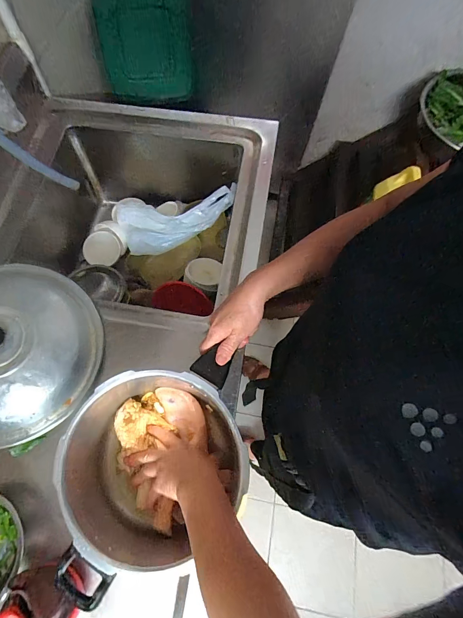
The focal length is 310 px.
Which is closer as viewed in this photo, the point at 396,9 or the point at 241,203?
the point at 241,203

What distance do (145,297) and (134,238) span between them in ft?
0.625

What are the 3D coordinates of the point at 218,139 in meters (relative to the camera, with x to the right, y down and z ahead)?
(-0.039, -0.411, 0.795)

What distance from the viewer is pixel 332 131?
1.379 meters

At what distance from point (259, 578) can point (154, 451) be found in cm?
24.2

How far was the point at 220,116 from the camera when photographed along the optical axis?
799 millimetres

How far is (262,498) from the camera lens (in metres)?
1.221

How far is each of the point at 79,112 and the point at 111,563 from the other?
96.6 cm

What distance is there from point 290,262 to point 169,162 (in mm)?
648

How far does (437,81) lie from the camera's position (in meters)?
1.134

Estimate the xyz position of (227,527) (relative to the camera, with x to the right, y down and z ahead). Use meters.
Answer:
(-0.006, 0.235, 0.320)

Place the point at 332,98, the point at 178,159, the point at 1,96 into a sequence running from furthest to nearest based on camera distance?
the point at 332,98
the point at 178,159
the point at 1,96

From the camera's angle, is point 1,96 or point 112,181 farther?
point 112,181

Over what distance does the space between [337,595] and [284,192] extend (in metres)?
1.696

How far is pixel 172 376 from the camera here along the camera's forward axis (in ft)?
1.361

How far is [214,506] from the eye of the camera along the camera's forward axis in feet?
1.123

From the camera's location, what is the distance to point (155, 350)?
0.589 metres

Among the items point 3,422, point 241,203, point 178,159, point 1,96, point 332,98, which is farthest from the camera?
point 332,98

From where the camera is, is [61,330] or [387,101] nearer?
[61,330]

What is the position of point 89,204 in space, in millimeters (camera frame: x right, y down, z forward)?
(-497, -357, 1052)

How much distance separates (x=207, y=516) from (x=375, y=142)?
5.187ft

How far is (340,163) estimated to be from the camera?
4.920 feet

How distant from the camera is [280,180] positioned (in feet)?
5.253
